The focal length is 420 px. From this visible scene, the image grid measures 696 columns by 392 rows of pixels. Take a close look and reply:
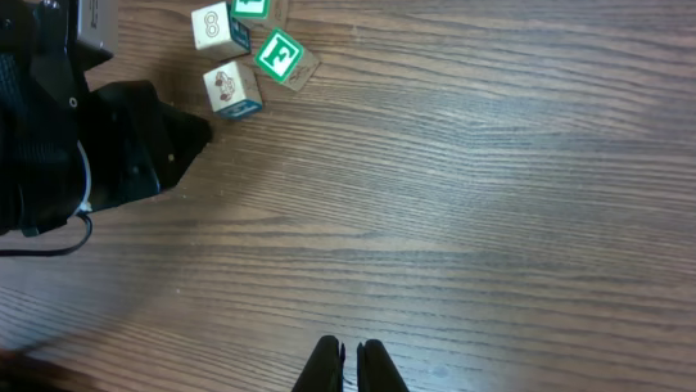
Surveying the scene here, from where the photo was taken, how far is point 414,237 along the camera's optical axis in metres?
0.31

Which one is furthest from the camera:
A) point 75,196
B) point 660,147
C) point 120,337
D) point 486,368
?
point 120,337

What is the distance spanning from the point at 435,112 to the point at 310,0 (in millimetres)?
133

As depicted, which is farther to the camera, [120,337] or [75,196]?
[120,337]

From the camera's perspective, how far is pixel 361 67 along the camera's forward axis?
317 mm

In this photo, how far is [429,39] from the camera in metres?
0.30

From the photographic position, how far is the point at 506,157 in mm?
288

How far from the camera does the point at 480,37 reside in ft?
0.96

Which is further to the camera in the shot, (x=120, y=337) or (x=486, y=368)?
(x=120, y=337)

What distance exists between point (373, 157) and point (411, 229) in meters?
0.06

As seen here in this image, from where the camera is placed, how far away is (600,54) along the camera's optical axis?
27.0 centimetres

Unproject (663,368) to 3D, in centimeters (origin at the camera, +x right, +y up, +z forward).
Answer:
(20.7, -11.3, 26.1)

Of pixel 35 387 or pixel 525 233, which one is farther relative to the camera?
pixel 35 387

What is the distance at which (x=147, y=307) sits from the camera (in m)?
0.38

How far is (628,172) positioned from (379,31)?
7.81 inches

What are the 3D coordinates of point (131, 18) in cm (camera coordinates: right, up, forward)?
(-19.0, 15.6, 37.4)

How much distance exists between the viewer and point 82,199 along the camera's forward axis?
0.23 meters

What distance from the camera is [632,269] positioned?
0.27 meters

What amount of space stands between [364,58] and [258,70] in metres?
0.09

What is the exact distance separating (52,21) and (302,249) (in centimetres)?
21.3

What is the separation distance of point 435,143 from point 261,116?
0.465 feet

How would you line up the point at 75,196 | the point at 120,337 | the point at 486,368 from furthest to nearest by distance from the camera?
the point at 120,337 → the point at 486,368 → the point at 75,196

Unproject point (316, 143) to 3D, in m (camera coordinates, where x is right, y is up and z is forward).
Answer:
(-0.024, 0.041, 0.328)
